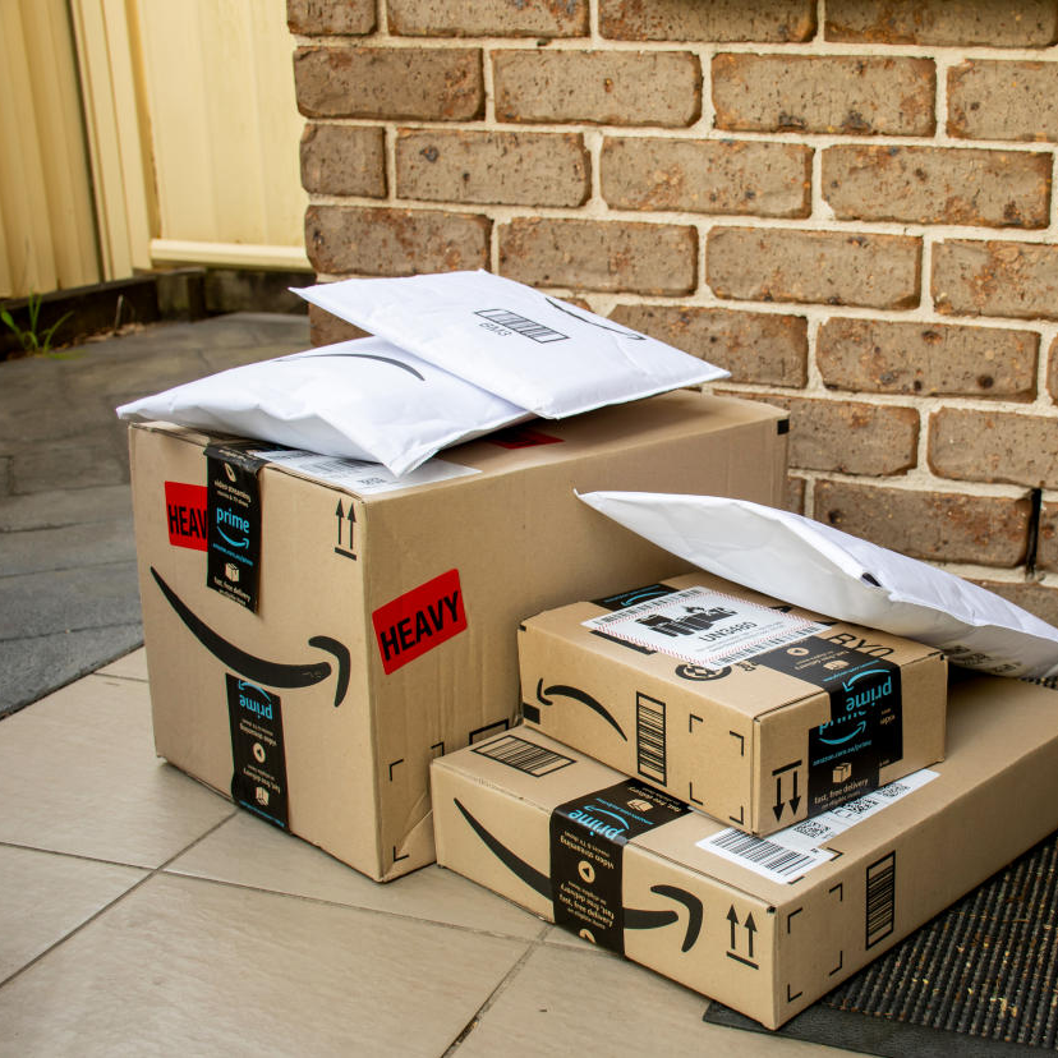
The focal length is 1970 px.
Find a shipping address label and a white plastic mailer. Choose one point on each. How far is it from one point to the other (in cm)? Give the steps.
Shipping address label: pixel (704, 626), depth ~ 135.6 cm
White plastic mailer: pixel (850, 578), depth ~ 131.7 cm
Gap in the image plane ~ 10.5 cm
Depth gap = 135.6 - 131.7 = 3.9 cm
Distance = sqrt(gap in the image plane**2 + depth gap**2) = sqrt(10.5**2 + 3.9**2) = 11.2 cm
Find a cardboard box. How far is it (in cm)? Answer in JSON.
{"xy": [785, 874], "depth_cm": 120.1}
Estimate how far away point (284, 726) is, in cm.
136.6
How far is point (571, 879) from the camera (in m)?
1.277
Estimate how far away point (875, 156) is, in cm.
164.7
